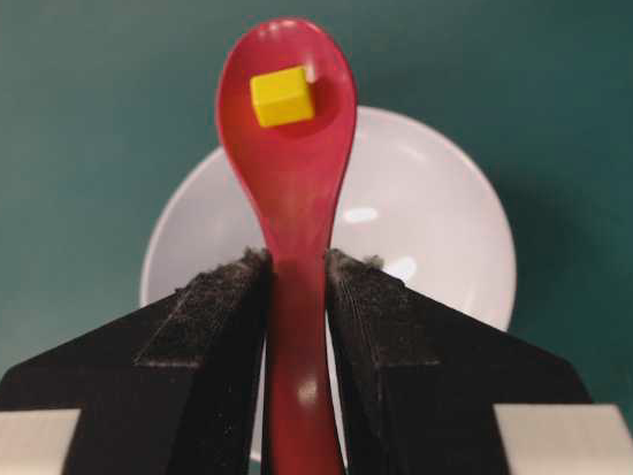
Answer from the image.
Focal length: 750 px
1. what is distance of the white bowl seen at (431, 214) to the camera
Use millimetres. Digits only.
347
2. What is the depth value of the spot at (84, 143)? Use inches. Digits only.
17.3
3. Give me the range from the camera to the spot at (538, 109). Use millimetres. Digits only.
386
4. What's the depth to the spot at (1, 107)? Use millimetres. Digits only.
464
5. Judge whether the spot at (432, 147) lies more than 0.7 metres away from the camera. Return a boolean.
False
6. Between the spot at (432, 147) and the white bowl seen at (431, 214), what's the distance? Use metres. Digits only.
0.034
